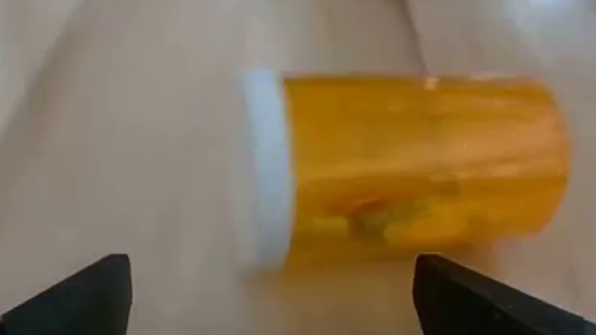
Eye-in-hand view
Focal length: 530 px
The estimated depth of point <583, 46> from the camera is 8.3 inches.
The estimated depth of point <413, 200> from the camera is 4.5 inches.
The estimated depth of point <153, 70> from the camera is 7.3 inches.
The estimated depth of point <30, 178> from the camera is 5.7 inches.
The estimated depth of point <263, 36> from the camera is 8.1 inches.
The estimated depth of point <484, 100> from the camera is 4.7 inches.
